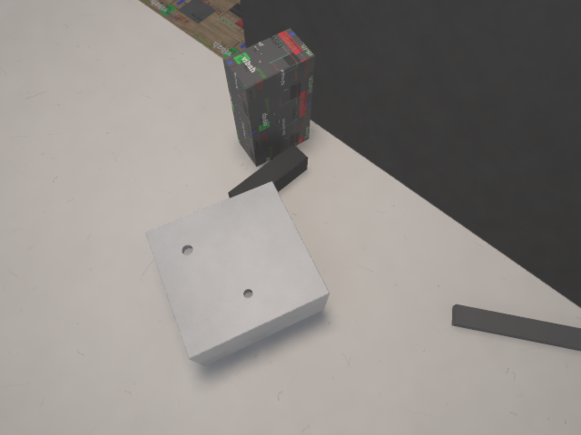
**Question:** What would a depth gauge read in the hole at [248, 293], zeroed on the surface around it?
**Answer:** 8 mm

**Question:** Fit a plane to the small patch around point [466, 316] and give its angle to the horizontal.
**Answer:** 0 degrees

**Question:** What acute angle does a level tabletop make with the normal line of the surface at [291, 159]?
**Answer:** 90 degrees

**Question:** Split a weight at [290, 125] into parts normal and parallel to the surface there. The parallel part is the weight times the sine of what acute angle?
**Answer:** 90 degrees

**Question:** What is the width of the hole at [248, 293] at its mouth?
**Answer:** 6 mm

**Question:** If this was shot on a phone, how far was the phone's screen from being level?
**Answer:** 25 degrees

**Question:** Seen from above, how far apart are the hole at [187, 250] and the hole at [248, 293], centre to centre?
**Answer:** 52 mm

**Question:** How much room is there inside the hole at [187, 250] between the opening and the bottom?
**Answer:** 6 mm

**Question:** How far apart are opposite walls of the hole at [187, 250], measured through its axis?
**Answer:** 8 mm

